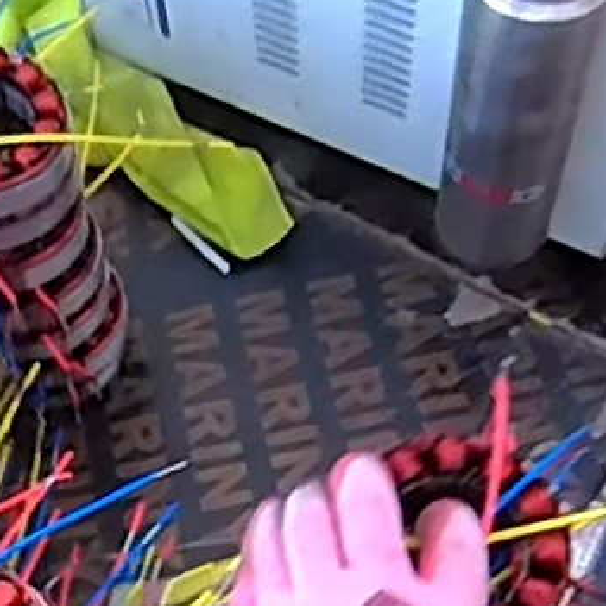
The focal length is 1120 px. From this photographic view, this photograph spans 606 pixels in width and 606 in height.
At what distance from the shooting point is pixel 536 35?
0.49m

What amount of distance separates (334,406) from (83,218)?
0.657ft

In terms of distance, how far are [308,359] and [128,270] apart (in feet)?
0.45

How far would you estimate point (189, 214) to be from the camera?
72.4 cm

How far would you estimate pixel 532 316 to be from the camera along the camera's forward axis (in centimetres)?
69.8

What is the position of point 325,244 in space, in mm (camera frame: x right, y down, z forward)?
(14, -37, 731)

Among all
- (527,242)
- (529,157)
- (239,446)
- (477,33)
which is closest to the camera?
(477,33)

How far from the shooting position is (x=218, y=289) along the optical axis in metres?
0.72

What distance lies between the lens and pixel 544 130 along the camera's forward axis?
1.743 ft

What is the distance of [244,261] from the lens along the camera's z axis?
28.46 inches

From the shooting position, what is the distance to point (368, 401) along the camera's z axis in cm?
68.5

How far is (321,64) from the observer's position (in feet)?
2.21

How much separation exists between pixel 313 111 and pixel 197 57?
0.09m

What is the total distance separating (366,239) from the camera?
72.9 centimetres

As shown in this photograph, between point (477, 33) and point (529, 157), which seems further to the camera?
point (529, 157)

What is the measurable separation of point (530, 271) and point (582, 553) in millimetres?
187

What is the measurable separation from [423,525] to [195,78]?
43.5 cm

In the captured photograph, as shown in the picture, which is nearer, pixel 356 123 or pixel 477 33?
pixel 477 33

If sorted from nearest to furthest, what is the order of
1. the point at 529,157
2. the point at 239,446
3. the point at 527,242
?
the point at 529,157 < the point at 527,242 < the point at 239,446

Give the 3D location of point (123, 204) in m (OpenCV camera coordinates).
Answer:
(-0.121, -0.065, 0.751)

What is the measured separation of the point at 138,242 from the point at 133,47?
127 millimetres

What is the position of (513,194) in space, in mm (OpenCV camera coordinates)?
(102, -52, 562)

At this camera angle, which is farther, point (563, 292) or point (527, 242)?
point (563, 292)
